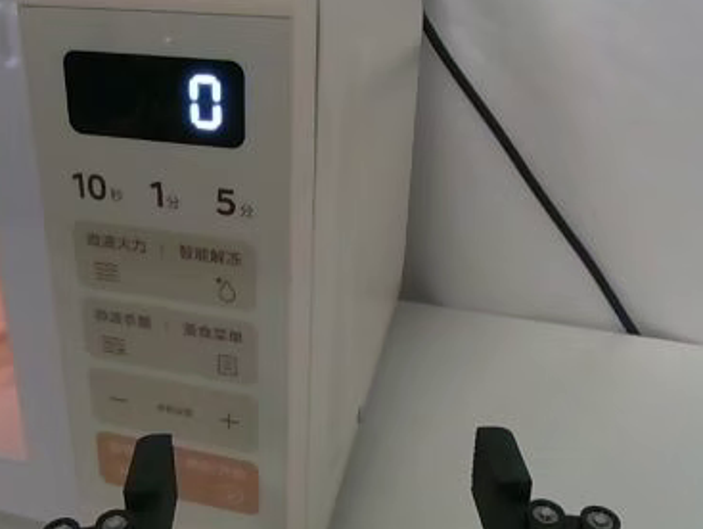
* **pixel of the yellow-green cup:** No yellow-green cup in this image
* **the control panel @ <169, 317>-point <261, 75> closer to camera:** point <261, 75>
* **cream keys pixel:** <169, 271>
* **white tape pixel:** No white tape in view
